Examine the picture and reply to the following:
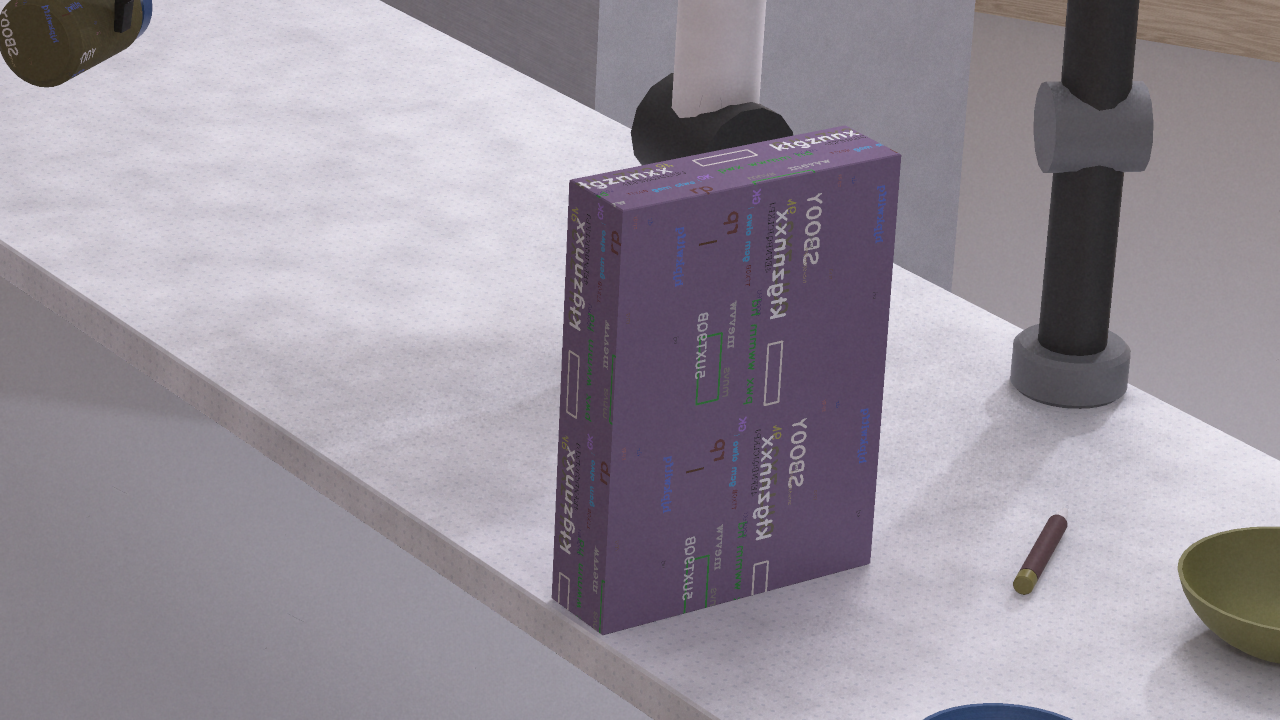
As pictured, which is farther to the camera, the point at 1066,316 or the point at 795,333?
the point at 1066,316

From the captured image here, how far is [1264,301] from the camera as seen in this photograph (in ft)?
15.88

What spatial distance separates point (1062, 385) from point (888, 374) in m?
0.13

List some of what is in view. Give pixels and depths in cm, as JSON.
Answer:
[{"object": "box", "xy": [722, 374], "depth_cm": 258.3}]

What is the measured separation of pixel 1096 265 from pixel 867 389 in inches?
13.33

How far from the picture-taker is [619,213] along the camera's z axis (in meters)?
2.50

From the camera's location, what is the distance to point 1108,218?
2923mm

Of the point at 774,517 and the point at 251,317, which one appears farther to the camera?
the point at 251,317

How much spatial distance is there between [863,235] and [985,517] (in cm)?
27.3

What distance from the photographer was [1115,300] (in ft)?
15.82

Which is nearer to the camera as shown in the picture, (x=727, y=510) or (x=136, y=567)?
(x=727, y=510)

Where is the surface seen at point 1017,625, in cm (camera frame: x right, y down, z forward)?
(23.9, 16.8, 264.5)

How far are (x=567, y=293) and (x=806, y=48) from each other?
1.80 meters

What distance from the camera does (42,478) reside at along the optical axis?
425.1cm

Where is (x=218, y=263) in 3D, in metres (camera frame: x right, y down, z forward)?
(-0.317, -0.072, 3.135)

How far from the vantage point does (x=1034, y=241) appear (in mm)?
4981

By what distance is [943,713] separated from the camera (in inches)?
96.93

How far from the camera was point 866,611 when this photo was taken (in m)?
2.65
